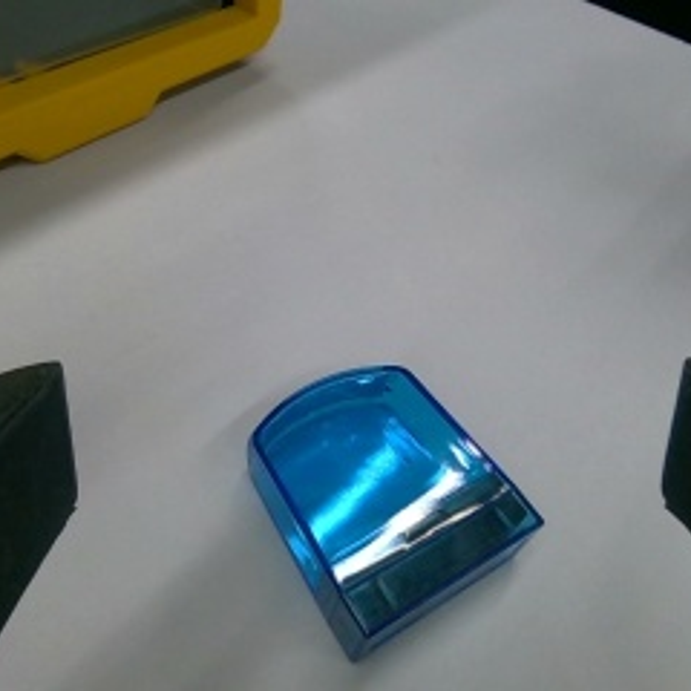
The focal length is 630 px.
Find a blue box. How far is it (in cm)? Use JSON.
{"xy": [401, 513], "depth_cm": 13.8}
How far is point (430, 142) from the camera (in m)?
0.268
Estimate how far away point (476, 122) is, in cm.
28.1
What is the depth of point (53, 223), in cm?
21.4
